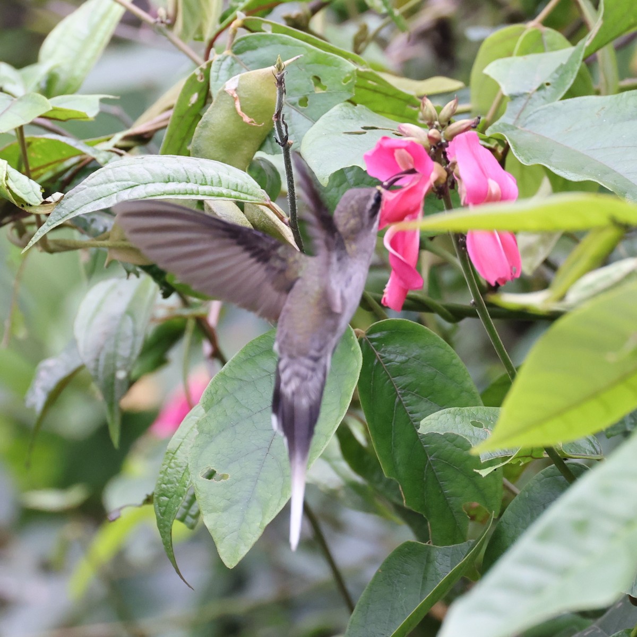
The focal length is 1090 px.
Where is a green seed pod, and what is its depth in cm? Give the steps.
Location: (238, 120)
Edge pixels: (212, 158), (272, 67)
Apparent size = sqrt((272 - 212)**2 + (158 - 67)**2) = 109 px
Actual size ~ 4.4 cm
Depth = focal length * actual size / apparent size = 1090 * 4.4 / 109 = 44.0 cm
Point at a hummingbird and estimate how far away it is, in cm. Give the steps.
Location: (274, 292)
Edge pixels: (169, 203), (296, 547)
Apparent size = sqrt((296 - 169)**2 + (547 - 203)**2) = 367 px
Actual size ~ 13.3 cm
Depth = focal length * actual size / apparent size = 1090 * 13.3 / 367 = 39.5 cm
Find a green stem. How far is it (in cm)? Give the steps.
Location: (493, 332)
Edge pixels: (442, 197), (567, 480)
Apparent size = sqrt((567 - 442)**2 + (480 - 197)**2) = 309 px
Actual size ~ 11.1 cm
Depth = focal length * actual size / apparent size = 1090 * 11.1 / 309 = 39.2 cm
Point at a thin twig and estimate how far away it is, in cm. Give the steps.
Location: (285, 152)
Edge pixels: (277, 58), (302, 251)
Apparent size = sqrt((302 - 277)**2 + (251 - 58)**2) = 195 px
Actual size ~ 6.9 cm
Depth = focal length * actual size / apparent size = 1090 * 6.9 / 195 = 38.6 cm
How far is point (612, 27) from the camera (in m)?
0.481
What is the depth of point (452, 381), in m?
0.423
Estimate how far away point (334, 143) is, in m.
0.410
